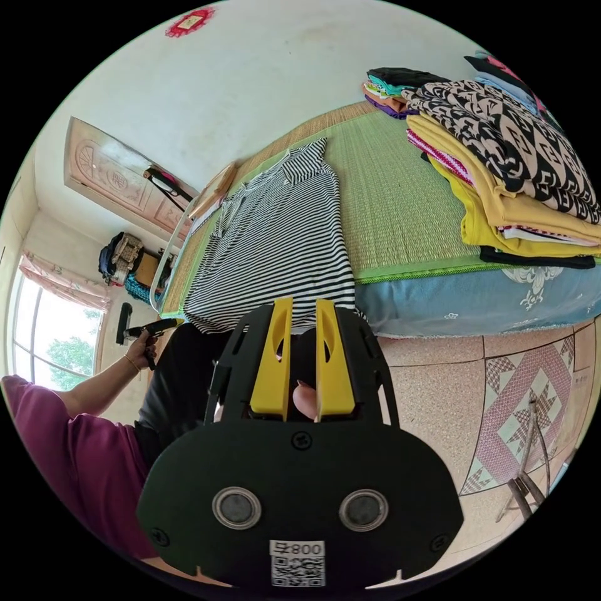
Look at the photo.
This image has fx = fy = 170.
The z-distance from the camera to the surface at 403,248 is 22.7 centimetres.
In the comparison between the surface at 434,245 and the surface at 318,211, the closer to the camera is the surface at 434,245.
The z-distance from the camera to the surface at 441,276 is 19.0 centimetres.
The surface at 310,272 appears at a camera distance of 30.2 centimetres.
Relative to the camera, the surface at 225,307 sits at a depth of 43.9 centimetres.
The surface at 358,386 appears at a camera distance of 6.5 centimetres.
